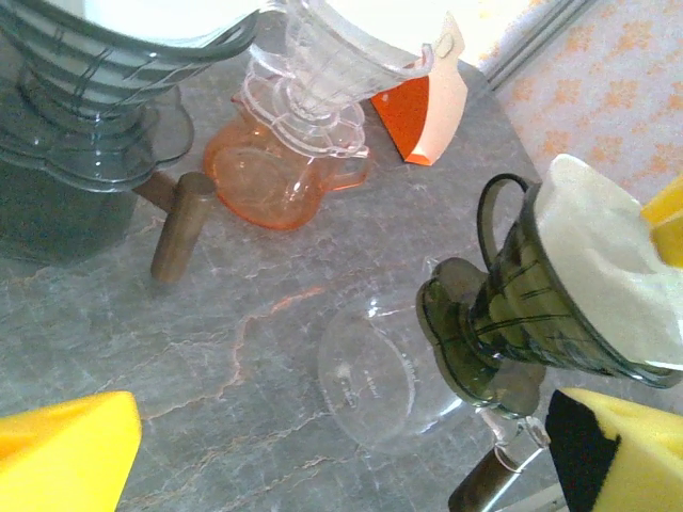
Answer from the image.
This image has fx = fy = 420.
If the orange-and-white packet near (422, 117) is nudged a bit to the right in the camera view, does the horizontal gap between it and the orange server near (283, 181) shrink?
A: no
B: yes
A
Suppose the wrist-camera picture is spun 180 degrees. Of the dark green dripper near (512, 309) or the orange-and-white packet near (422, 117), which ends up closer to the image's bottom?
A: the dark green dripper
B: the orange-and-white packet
B
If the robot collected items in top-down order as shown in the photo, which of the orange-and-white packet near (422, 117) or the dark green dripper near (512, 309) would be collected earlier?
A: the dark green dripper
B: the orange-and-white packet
B
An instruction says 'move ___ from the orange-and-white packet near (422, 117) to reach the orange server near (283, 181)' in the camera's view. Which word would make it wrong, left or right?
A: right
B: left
A
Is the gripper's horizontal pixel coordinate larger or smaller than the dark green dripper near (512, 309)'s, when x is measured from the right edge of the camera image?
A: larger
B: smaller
A
